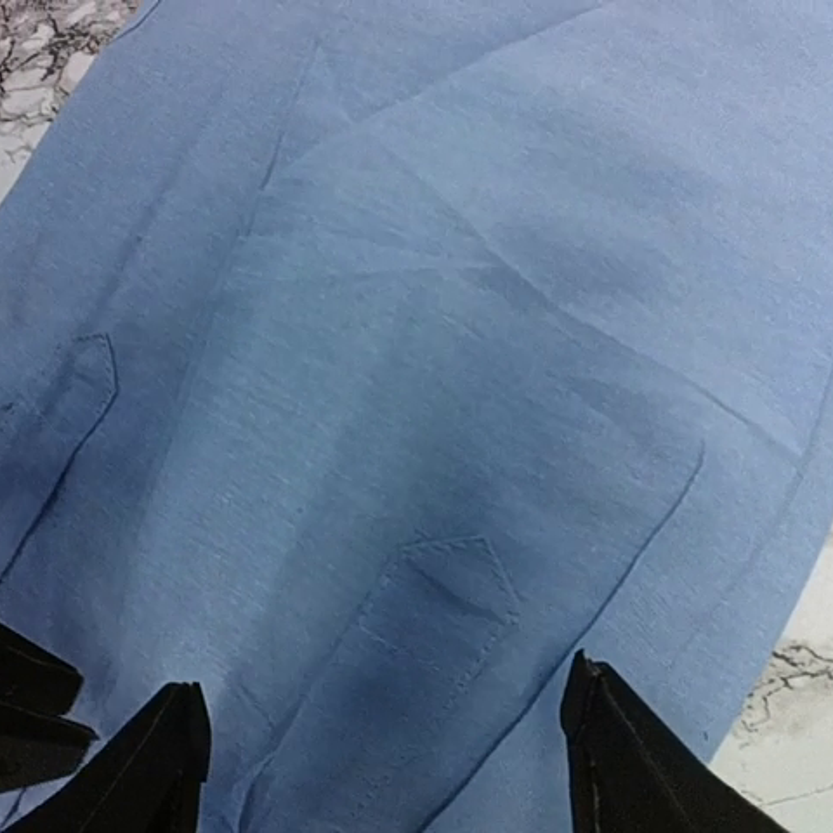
Question: How far forward until the jaws are level with the plain light blue cloth shirt seen at (398, 354)?
Answer: 2.5 inches.

Question: Before grasping the plain light blue cloth shirt seen at (398, 354), what lateral and vertical alignment move is needed?
Answer: Right 0.2 inches; up 1.6 inches.

